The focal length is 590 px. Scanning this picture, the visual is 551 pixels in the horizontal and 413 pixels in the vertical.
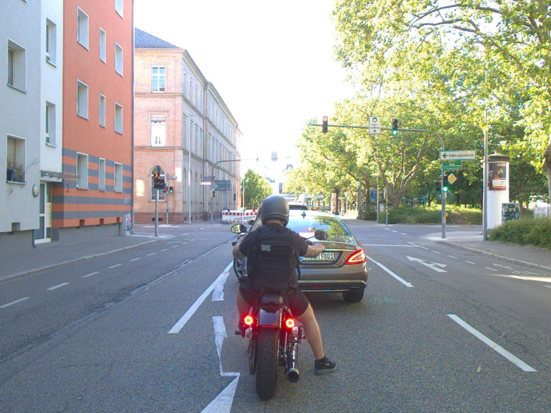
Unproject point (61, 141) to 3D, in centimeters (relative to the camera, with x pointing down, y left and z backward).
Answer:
(-230, 787, -2209)

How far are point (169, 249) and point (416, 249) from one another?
364 inches

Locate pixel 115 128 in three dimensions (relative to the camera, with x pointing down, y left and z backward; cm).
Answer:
(-356, 765, -2861)

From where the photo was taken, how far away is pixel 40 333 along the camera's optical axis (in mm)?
7547

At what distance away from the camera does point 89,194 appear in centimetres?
2493

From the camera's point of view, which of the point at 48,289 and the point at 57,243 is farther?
the point at 57,243

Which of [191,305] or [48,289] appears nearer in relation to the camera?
[191,305]

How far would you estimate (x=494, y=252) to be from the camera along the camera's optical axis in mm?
19861

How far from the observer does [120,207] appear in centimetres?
2944

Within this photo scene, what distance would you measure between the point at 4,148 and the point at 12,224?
2.18 metres

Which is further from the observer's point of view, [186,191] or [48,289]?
[186,191]

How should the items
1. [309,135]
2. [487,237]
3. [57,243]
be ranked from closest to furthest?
[57,243] → [487,237] → [309,135]

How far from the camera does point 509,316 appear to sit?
8.40m

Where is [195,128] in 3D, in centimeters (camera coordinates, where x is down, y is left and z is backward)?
(-693, 745, -5545)

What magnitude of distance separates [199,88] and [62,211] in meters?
36.7

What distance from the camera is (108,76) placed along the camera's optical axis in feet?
89.7

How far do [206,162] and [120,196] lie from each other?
31875mm

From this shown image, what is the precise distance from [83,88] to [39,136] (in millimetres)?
5323

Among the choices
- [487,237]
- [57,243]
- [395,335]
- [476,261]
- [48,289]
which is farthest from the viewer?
[487,237]

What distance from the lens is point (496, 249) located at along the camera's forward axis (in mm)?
21208

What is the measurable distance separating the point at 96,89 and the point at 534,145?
18022mm

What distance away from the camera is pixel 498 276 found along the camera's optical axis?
44.9 ft

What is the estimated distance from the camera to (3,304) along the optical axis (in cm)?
981
